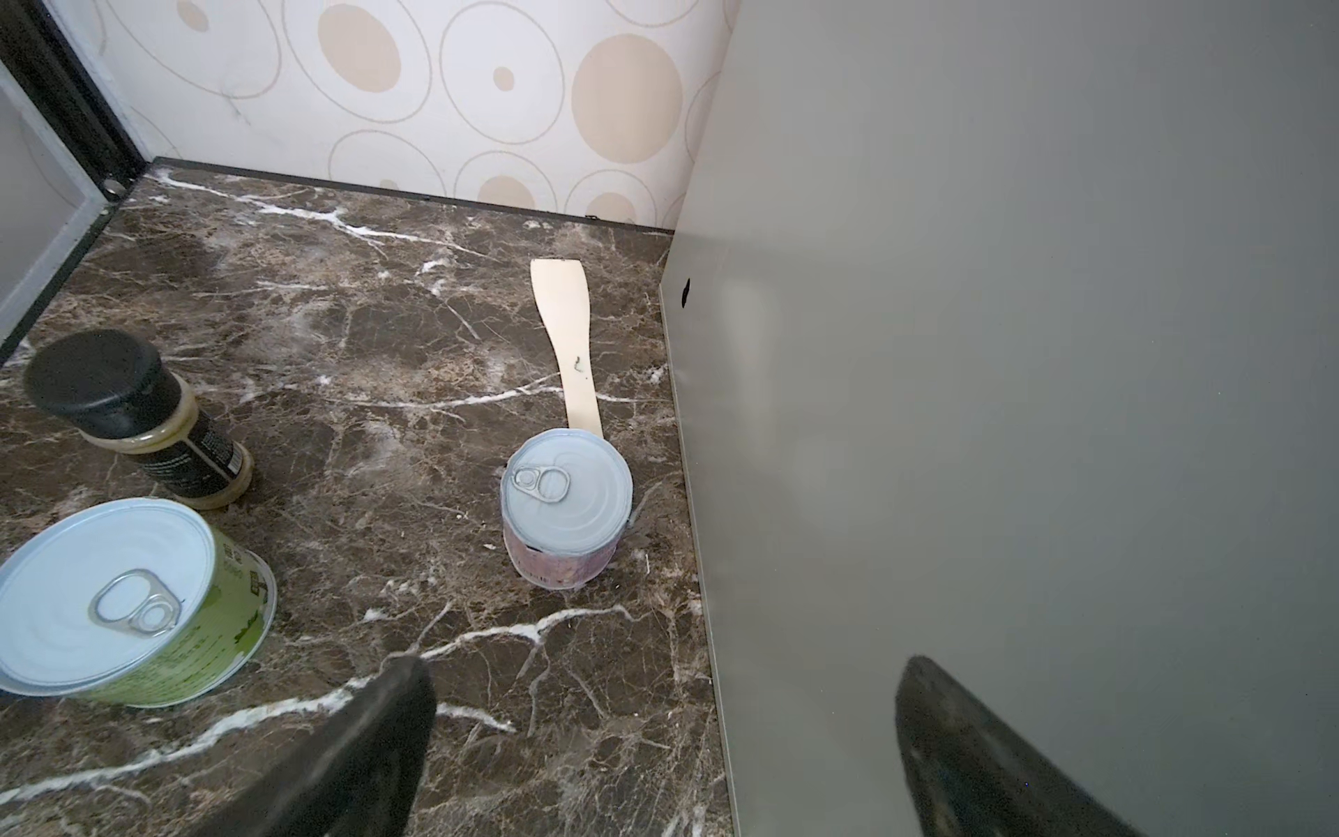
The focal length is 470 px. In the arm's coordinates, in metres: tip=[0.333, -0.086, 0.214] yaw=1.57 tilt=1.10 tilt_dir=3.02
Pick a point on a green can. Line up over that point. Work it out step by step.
Green can: pixel (130, 601)
Where the gripper would land: (572, 747)
Error right in the picture ≈ -0.194 m
Error up in the picture ≈ 0.045 m
Picture right, in the arm's axes = (cos(yaw), sin(yaw)) = (cos(1.57), sin(1.57)) = (0.001, 1.000)
Picture up, in the arm's axes = (-sin(yaw), cos(yaw)) = (-1.000, 0.001)
Move = error right × picture right + error up × picture up = -0.194 × (0.001, 1.000) + 0.045 × (-1.000, 0.001) = (-0.045, -0.194) m
Goal = tip + move = (0.333, -0.086) + (-0.045, -0.194) = (0.288, -0.280) m
Length of the move = √((-0.045)² + (-0.194)²) = 0.199 m
Lined up before the move (within 0.02 m)? 0.199 ≥ 0.02, so no
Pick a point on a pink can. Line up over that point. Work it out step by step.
Pink can: pixel (567, 507)
Where the gripper would land: (572, 747)
Error right in the picture ≈ -0.019 m
Error up in the picture ≈ 0.103 m
Picture right, in the arm's axes = (cos(yaw), sin(yaw)) = (cos(1.57), sin(1.57)) = (0.001, 1.000)
Picture up, in the arm's axes = (-sin(yaw), cos(yaw)) = (-1.000, 0.001)
Move = error right × picture right + error up × picture up = -0.019 × (0.001, 1.000) + 0.103 × (-1.000, 0.001) = (-0.103, -0.019) m
Goal = tip + move = (0.333, -0.086) + (-0.103, -0.019) = (0.230, -0.105) m
Length of the move = √((-0.103)² + (-0.019)²) = 0.105 m
Lined up before the move (within 0.02 m)? 0.105 ≥ 0.02, so no
